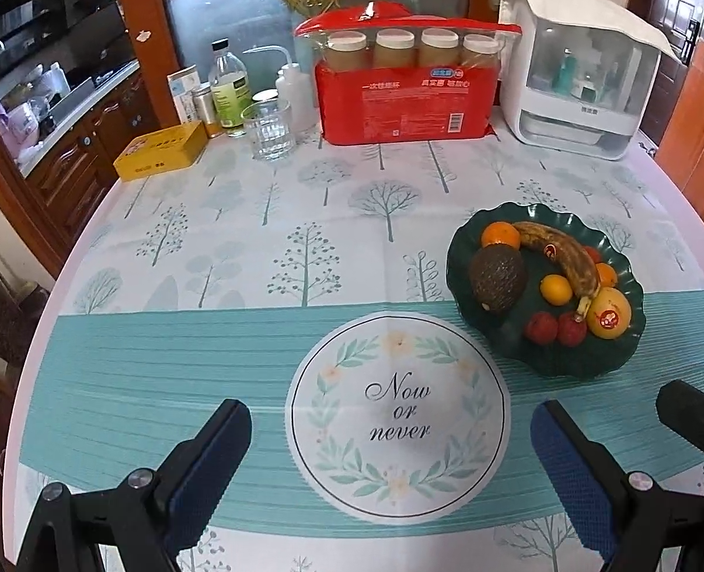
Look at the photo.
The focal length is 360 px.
camera to point (518, 300) longer than camera to point (269, 469)? (yes/no)
yes
camera to point (209, 320) longer than camera to point (562, 333)? (yes/no)
yes
camera to point (387, 44) longer than camera to point (341, 161)? (yes/no)
no
How much is the distance from point (518, 300) to point (562, 333) in cm? Number only.
6.1
From the viewpoint of this shot, is point (346, 132) under 100 cm away? (yes/no)
yes
Estimate the distance that separates point (346, 132) and point (209, 320). (in cm) Number only.
36.0
In the actual world, point (269, 469) is how far from point (387, 44) in cm? Number only.
53.4
